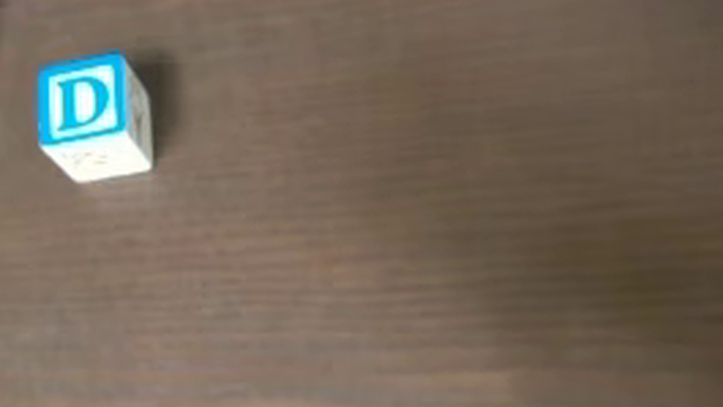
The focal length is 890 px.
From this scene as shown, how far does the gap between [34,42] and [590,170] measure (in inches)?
8.04

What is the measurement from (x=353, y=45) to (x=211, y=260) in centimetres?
9.0

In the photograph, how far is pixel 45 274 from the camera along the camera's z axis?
0.294m

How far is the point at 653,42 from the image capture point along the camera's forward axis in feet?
1.005

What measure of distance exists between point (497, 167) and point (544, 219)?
0.022 m

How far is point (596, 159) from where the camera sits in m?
0.294

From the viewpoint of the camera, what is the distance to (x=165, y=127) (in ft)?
1.019

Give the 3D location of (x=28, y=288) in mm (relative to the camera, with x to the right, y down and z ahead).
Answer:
(-115, 29, 293)

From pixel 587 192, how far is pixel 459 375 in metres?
0.070

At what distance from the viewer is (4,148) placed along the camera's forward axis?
0.313m

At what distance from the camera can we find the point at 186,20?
0.325 metres

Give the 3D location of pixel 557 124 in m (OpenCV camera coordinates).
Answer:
(0.061, -0.024, 0.299)

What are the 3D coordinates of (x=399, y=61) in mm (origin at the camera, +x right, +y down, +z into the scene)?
(12, -47, 312)

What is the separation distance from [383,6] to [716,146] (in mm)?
117

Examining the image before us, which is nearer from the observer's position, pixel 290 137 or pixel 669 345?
pixel 669 345

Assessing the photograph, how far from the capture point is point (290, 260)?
11.40 inches

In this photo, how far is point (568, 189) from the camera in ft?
0.954

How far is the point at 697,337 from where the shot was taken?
27.2 cm

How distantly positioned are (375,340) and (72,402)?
0.101 m

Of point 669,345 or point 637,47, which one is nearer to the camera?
point 669,345

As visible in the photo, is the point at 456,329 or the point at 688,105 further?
the point at 688,105
